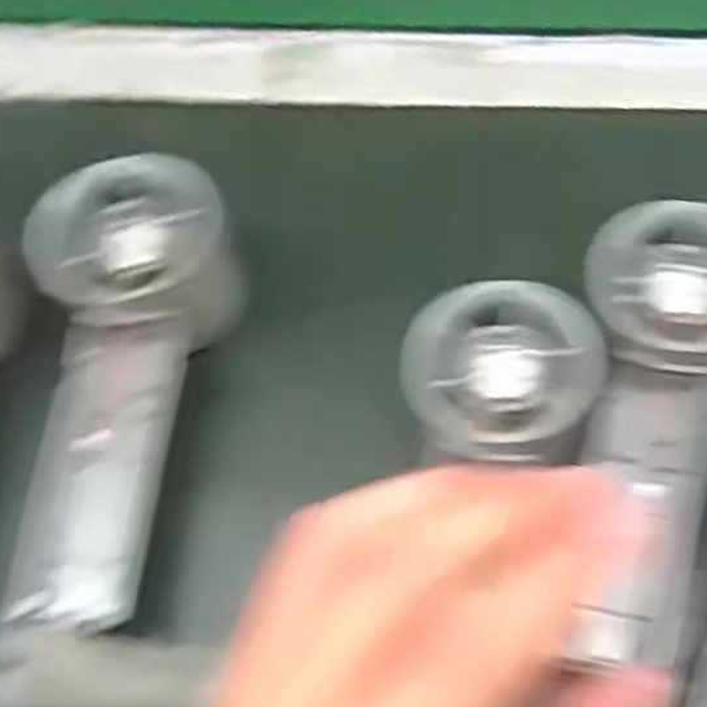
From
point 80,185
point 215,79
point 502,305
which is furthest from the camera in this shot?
point 215,79

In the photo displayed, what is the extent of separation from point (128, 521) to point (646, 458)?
0.589ft

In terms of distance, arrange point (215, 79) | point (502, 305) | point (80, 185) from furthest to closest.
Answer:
point (215, 79) > point (80, 185) > point (502, 305)

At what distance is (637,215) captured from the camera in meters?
0.339

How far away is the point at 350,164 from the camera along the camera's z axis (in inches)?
19.60

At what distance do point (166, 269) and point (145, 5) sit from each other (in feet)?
1.638

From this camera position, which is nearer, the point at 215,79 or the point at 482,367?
the point at 482,367

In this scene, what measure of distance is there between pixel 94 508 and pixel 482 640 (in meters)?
0.204

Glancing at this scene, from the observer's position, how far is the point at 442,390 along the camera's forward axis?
1.097ft

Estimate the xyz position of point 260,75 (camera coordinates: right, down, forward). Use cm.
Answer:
(-4.0, -12.3, 45.7)

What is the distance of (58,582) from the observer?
0.348 metres

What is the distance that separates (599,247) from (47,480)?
203mm

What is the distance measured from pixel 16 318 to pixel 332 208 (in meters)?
0.161

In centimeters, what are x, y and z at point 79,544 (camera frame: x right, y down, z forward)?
(-9.0, 6.4, 35.2)

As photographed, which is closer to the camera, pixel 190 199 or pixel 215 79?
pixel 190 199

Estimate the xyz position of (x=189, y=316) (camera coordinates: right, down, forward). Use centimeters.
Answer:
(-5.7, -1.3, 37.0)

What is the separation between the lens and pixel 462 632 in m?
0.184

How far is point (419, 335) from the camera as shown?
0.333 metres

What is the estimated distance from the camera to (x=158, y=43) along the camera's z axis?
46.8 cm

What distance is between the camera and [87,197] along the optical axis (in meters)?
0.372

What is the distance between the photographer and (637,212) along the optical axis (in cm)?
34.0

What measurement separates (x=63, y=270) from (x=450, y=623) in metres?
0.234
